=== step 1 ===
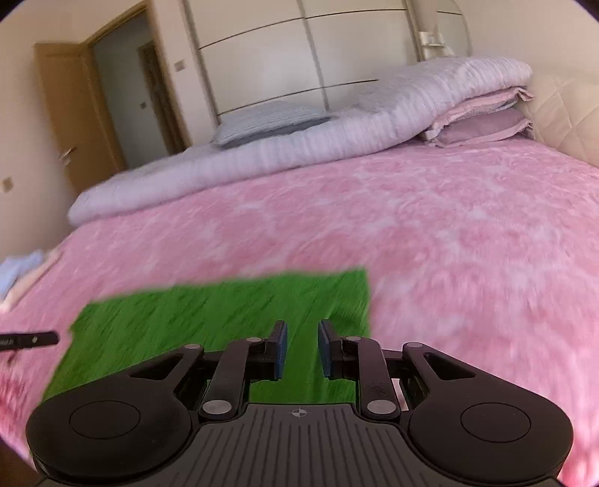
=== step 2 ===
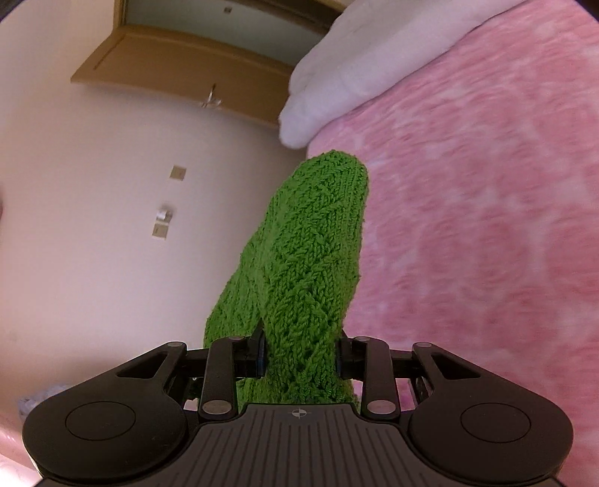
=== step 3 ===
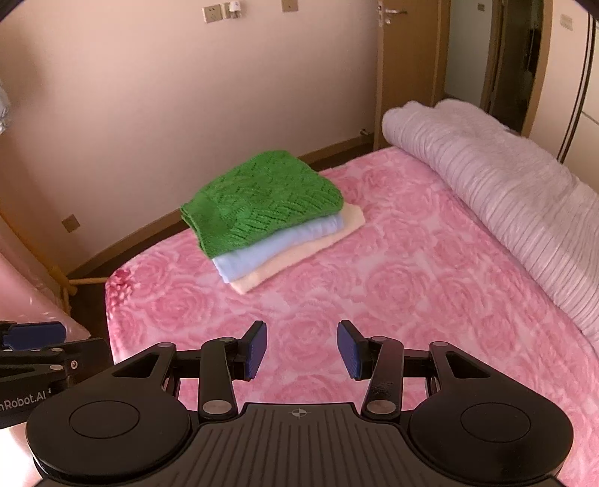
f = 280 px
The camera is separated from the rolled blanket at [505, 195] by 19.6 inches.
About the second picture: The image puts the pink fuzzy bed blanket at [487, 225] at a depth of 13.7 inches.
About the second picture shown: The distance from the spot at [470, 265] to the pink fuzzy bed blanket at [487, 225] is 2.6 inches.
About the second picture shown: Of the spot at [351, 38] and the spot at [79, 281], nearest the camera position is the spot at [351, 38].
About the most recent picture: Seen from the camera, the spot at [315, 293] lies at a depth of 20.6 inches.
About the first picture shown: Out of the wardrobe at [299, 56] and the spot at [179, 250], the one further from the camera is the wardrobe at [299, 56].
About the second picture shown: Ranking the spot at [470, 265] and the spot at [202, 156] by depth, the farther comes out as the spot at [202, 156].
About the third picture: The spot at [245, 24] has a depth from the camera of 33.1 inches.
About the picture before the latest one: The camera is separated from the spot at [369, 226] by 23.8 inches.
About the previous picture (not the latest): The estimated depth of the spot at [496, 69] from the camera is 12.5 inches.
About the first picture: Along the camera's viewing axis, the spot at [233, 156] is 30.0 inches out.
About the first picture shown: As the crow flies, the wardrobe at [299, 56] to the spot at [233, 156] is 44.6 inches.
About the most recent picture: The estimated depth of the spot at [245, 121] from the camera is 47.7 inches.
